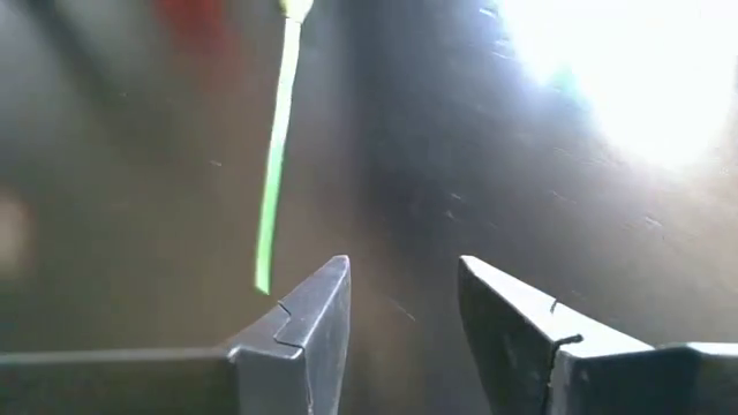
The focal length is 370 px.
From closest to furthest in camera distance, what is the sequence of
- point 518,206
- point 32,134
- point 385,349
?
point 385,349 < point 518,206 < point 32,134

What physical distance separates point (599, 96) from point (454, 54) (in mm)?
87

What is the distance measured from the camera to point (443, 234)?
0.570 feet

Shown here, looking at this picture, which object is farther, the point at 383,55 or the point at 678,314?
the point at 383,55

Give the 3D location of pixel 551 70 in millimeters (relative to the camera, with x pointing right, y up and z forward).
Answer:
(106, 82, 225)

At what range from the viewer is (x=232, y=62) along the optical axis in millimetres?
238

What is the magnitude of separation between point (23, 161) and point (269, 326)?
0.23 meters

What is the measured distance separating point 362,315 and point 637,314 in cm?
11.3

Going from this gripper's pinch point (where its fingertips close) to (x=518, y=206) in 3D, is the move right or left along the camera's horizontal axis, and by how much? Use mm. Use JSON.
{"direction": "right", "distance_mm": 58}

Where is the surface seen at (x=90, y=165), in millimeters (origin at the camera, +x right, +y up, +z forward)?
(-154, 22, 200)

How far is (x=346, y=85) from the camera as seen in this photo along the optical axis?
8.80 inches

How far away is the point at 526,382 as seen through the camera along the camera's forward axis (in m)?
0.07

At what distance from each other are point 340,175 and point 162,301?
99 mm

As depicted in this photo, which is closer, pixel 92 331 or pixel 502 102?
pixel 92 331

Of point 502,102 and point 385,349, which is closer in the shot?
point 385,349

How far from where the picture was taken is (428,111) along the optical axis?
0.694 feet

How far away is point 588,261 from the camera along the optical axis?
0.542 feet

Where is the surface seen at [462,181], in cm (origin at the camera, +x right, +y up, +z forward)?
(4.3, 1.3, 18.8)

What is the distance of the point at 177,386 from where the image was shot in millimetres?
35

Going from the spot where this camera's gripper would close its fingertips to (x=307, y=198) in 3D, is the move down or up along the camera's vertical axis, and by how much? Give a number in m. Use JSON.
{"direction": "up", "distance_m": 0.022}

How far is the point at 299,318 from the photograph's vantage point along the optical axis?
0.219 ft

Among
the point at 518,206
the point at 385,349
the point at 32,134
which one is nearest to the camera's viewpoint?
the point at 385,349

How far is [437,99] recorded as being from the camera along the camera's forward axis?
0.22 meters

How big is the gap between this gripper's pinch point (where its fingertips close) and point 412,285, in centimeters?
5.6

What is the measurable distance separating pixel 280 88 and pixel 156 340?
14.9cm

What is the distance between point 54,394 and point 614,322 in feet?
0.57

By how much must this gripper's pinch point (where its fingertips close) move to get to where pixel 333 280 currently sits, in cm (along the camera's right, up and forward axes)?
(-2.0, 0.2, -2.5)
